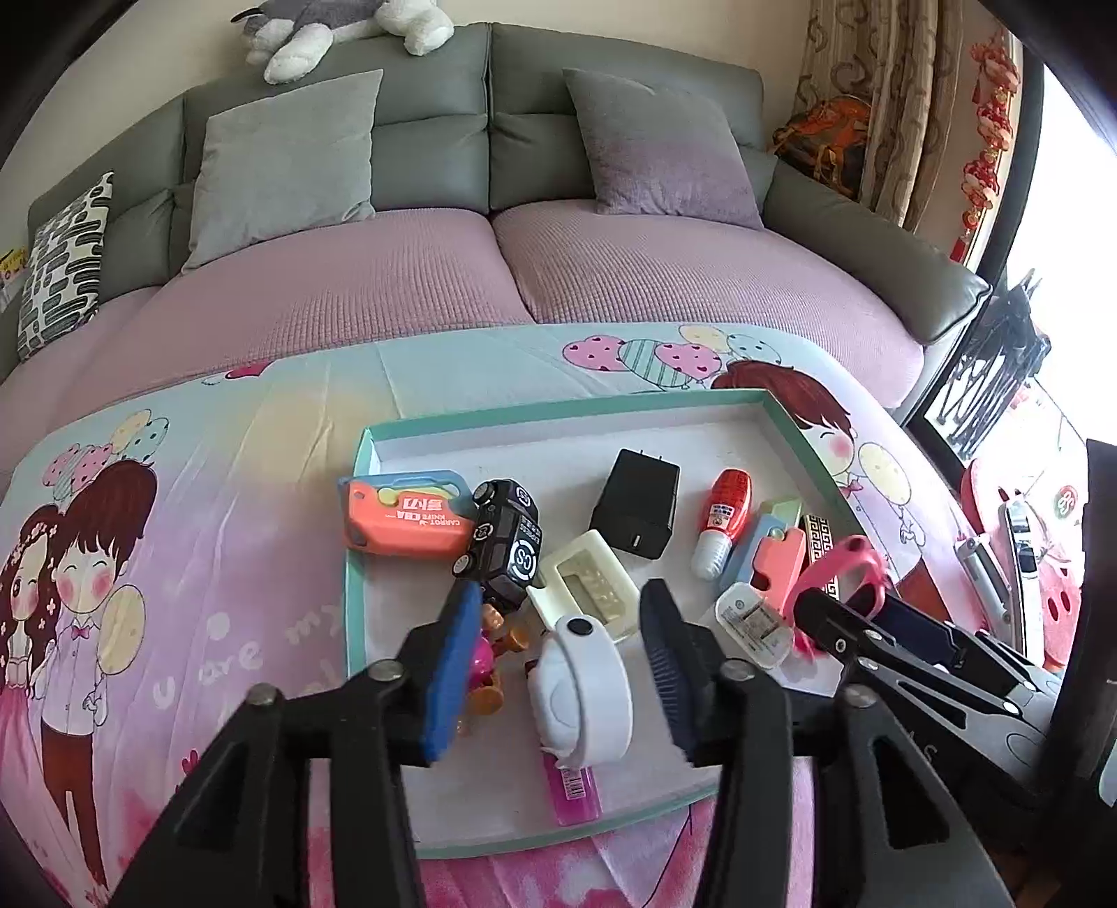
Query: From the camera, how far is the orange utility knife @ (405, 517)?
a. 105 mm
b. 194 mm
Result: b
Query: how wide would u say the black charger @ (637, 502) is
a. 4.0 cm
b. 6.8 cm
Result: a
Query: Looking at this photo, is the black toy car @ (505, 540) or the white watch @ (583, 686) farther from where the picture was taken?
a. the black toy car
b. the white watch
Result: a
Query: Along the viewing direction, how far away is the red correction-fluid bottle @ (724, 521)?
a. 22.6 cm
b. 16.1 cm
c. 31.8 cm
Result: a
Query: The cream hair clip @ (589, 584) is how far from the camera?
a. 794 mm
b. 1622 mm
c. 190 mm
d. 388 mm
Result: c
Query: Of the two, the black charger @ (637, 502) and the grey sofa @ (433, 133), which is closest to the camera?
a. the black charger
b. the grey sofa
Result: a
